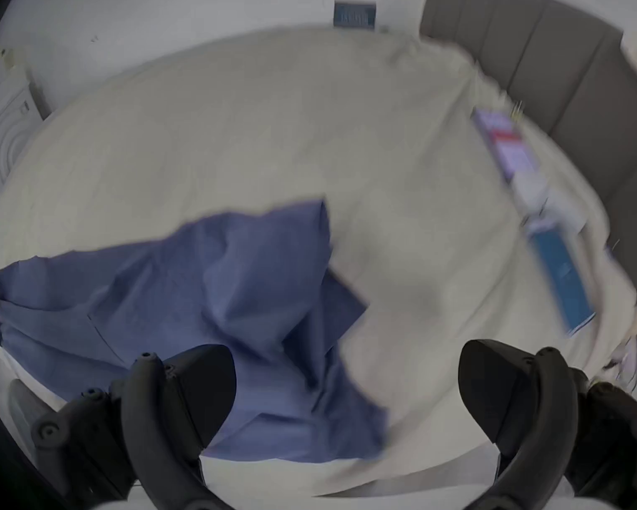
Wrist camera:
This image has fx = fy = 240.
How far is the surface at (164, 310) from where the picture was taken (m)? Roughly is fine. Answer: 0.19 metres
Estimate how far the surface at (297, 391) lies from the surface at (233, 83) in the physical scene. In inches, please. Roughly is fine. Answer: 20 inches
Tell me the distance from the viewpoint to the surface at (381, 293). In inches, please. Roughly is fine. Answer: 8 inches
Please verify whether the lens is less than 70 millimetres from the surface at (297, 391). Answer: No
